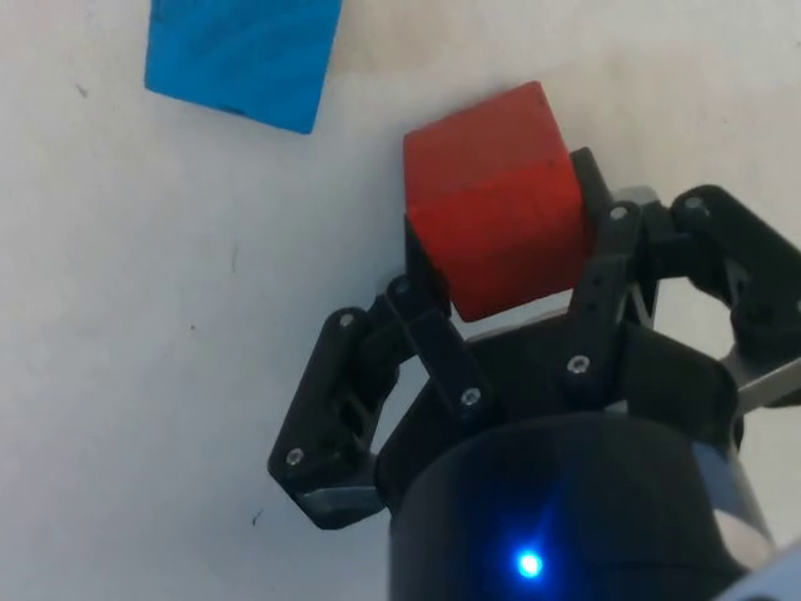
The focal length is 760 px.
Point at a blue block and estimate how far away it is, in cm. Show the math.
Location: (243, 56)
Edge pixels: (150, 27), (326, 67)
Apparent size = √((326 - 150)² + (67 - 27)²) = 180 px
Physical size ≈ 4.7 cm
Depth = focal length · physical size / apparent size = 760 · 4.7 / 180 = 19.8 cm
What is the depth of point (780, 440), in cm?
39.2
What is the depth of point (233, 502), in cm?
41.5
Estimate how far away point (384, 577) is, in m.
0.464
